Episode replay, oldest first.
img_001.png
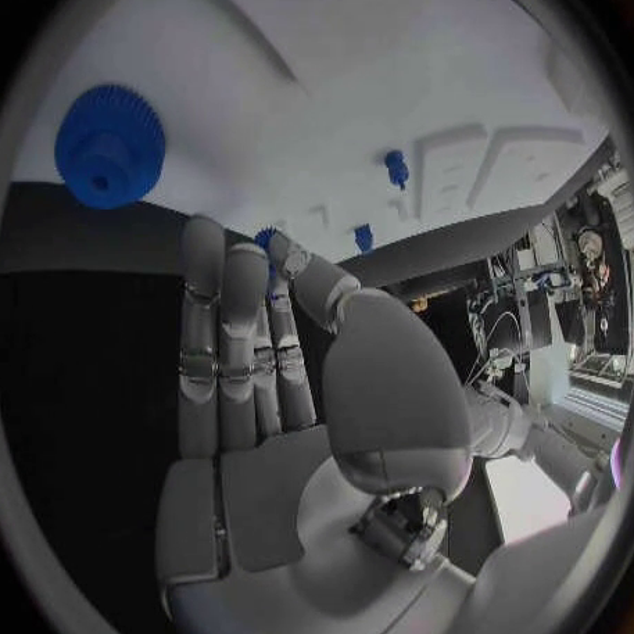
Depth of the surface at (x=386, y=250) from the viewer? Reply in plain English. About 308 millimeters from the camera.
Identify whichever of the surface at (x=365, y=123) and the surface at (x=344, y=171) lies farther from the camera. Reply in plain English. That would be the surface at (x=344, y=171).
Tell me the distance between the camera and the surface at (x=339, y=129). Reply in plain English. Depth: 83 millimeters.
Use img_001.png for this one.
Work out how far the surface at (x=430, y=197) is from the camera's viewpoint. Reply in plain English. Maybe 144 millimeters.
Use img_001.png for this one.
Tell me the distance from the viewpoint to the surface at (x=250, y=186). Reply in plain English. Close to 111 millimeters.
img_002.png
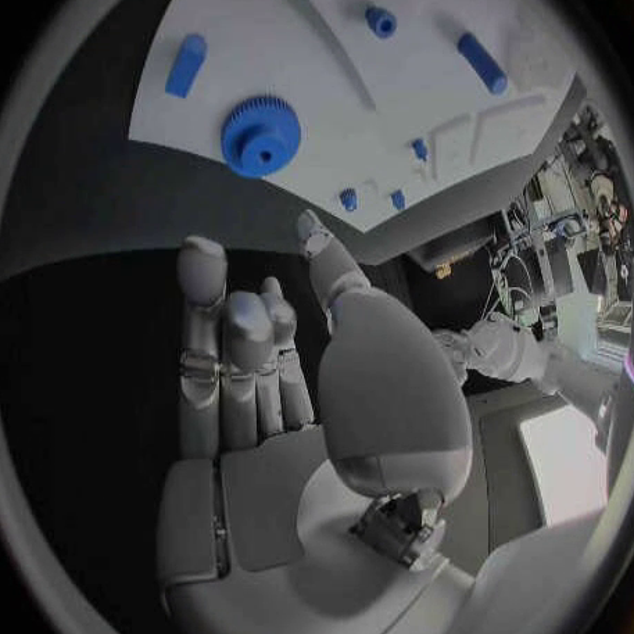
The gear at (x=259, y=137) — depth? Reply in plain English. Roughly 97 millimeters from the viewpoint.
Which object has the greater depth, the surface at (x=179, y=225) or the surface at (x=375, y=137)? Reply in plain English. The surface at (x=179, y=225), it's more distant.
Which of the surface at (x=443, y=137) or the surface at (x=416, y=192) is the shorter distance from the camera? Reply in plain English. I'd say the surface at (x=443, y=137).
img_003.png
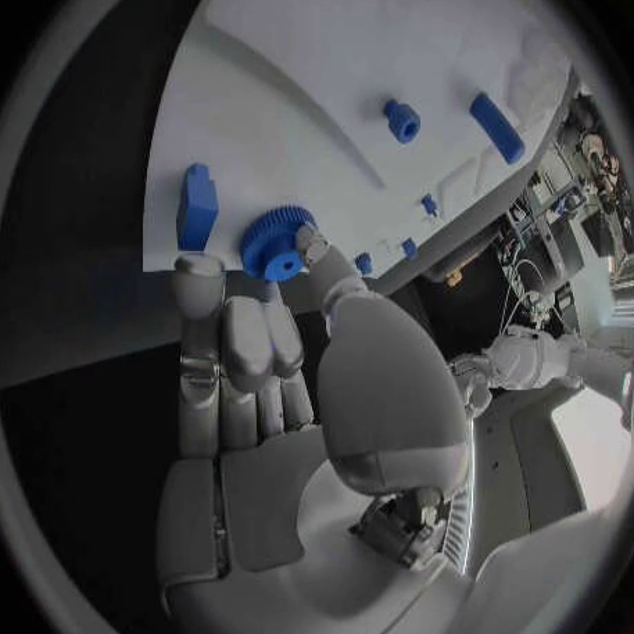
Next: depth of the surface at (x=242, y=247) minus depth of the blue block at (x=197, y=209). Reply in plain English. My estimate is 64 millimeters.
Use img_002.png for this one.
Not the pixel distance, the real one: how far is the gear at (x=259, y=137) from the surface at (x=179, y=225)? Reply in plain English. ~143 millimeters
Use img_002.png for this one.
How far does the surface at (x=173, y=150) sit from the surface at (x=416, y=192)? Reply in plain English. ~323 millimeters
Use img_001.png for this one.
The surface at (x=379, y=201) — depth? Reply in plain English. Its depth is about 155 millimeters.
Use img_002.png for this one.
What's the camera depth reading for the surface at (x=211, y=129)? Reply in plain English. I'd say 94 millimeters.
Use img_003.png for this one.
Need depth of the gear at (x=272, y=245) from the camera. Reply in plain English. I'd say 115 millimeters.
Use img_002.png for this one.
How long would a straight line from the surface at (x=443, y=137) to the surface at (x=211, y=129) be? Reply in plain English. roughly 223 millimeters
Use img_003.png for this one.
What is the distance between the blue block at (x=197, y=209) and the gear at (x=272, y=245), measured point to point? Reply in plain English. That's roughly 62 millimeters.
